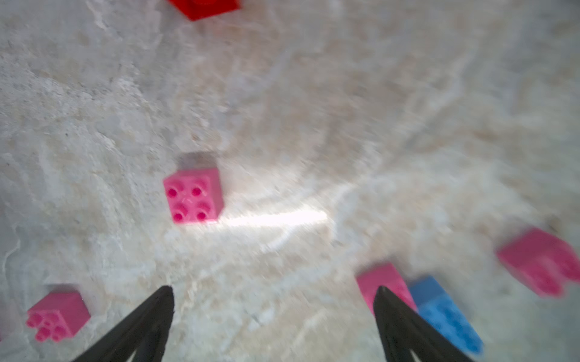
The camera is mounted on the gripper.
gripper move toward the pink square brick near (192, 186): Left: 5 cm; up: 3 cm; forward: 5 cm
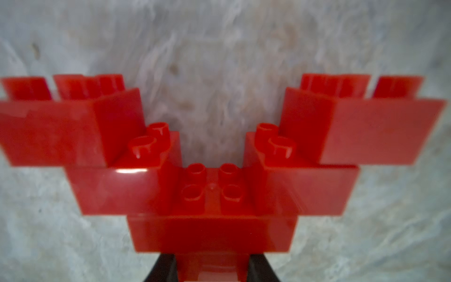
gripper move toward the red lego near (212, 215): Left: 0 cm; up: 4 cm; back: 2 cm
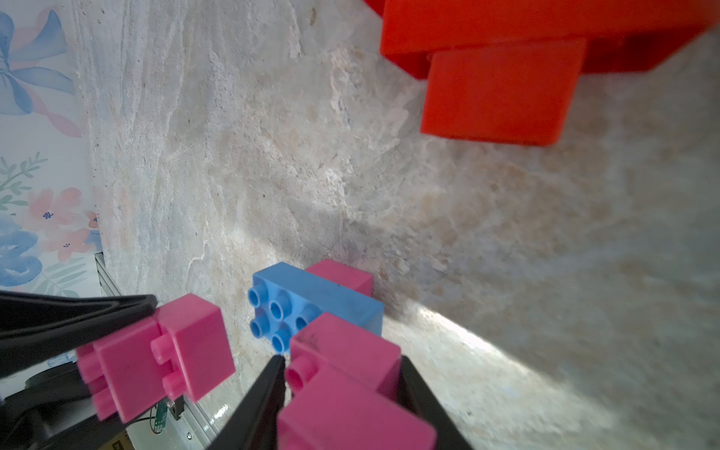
gripper move toward the small pink brick near (336, 272): Left: 1 cm; up: 1 cm; forward: 4 cm
